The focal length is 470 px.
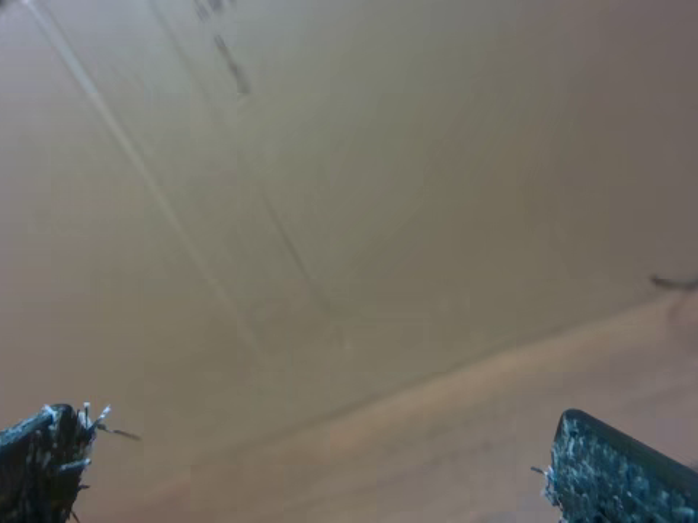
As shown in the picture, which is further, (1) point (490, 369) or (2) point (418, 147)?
(1) point (490, 369)

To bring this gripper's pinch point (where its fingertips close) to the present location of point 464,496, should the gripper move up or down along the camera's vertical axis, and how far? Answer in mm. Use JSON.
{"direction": "down", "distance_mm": 239}

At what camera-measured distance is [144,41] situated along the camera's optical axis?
1.907 feet

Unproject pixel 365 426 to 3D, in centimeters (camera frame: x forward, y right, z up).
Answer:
(73.8, 2.5, -25.7)

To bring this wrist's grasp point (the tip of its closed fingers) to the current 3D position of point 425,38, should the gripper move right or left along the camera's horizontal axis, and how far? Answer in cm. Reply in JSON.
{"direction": "right", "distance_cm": 9.7}

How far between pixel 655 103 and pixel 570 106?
102 millimetres

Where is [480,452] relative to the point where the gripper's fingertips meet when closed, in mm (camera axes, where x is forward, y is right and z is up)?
(502, 169, -205)

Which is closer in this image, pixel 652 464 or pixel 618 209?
pixel 652 464

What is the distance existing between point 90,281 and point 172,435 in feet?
1.034

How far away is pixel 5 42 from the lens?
584 mm

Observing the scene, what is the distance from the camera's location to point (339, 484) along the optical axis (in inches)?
25.87

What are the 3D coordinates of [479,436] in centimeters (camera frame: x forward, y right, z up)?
(62.0, 16.8, -22.7)

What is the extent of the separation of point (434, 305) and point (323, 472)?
0.971 ft

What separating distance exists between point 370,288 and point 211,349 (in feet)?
0.918

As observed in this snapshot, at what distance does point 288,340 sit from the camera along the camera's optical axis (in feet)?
2.466

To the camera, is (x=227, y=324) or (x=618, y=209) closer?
(x=618, y=209)

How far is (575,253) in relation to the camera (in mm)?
681

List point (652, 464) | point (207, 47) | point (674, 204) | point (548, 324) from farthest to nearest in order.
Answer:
1. point (548, 324)
2. point (674, 204)
3. point (207, 47)
4. point (652, 464)

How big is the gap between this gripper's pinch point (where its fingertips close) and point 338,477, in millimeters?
639

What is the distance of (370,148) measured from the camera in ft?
2.066

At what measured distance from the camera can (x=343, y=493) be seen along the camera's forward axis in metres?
0.641

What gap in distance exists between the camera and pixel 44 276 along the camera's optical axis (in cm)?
71.7

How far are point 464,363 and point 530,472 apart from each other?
22.8cm

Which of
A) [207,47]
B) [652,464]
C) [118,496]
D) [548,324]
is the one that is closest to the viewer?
[652,464]

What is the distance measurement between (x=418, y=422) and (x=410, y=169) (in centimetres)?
36.4

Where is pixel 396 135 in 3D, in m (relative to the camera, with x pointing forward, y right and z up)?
(0.622, 0.061, 0.165)

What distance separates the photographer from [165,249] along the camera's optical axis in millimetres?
695
